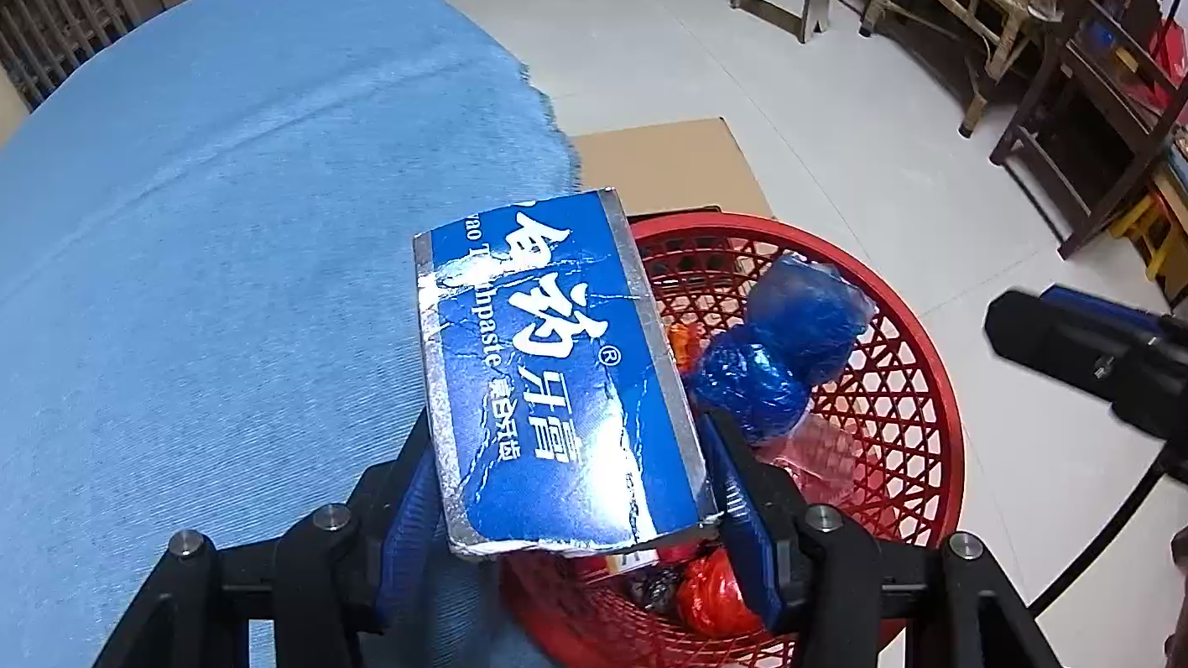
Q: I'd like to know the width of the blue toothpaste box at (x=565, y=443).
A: 2.1 in
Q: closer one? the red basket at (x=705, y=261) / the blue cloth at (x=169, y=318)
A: The blue cloth
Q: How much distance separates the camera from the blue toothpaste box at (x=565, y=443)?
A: 3.9 in
